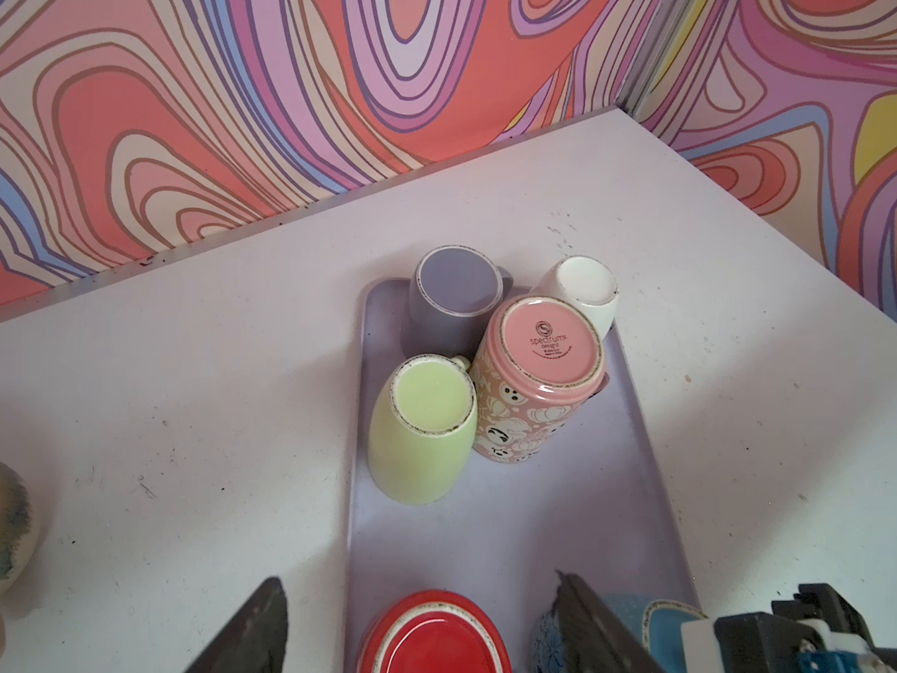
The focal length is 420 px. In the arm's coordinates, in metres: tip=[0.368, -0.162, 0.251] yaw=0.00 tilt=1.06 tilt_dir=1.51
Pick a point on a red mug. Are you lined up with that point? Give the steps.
Red mug: at (437, 670)
Spot straight below the gripper: (386, 639)
Gap right in the picture ≈ 0.027 m
Gap up in the picture ≈ -0.013 m
Picture right, in the arm's axes = (cos(yaw), sin(yaw)) = (cos(0.00), sin(0.00)) = (1.000, 0.000)
Picture up, in the arm's axes = (-sin(yaw), cos(yaw)) = (0.000, 1.000)
Move = gap right × picture right + gap up × picture up = 0.027 × (1.000, 0.000) + (-0.013) × (0.000, 1.000) = (0.027, -0.013) m
Goal = tip + move = (0.368, -0.162) + (0.027, -0.013) = (0.395, -0.175) m
Distance to move = √(0.027² + (-0.013)²) = 0.030 m
Lined up (within 0.02 m)? 0.030 ≥ 0.02, so no
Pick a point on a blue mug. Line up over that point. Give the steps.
Blue mug: at (661, 627)
Spot straight below the gripper: (386, 639)
Gap right in the picture ≈ 0.150 m
Gap up in the picture ≈ 0.005 m
Picture right, in the arm's axes = (cos(yaw), sin(yaw)) = (cos(0.00), sin(0.00)) = (1.000, 0.000)
Picture up, in the arm's axes = (-sin(yaw), cos(yaw)) = (0.000, 1.000)
Move = gap right × picture right + gap up × picture up = 0.150 × (1.000, 0.000) + 0.005 × (0.000, 1.000) = (0.150, 0.005) m
Goal = tip + move = (0.368, -0.162) + (0.150, 0.005) = (0.518, -0.157) m
Distance to move = √(0.150² + 0.005²) = 0.150 m
Already lined up (within 0.02 m)? 0.150 ≥ 0.02, so no
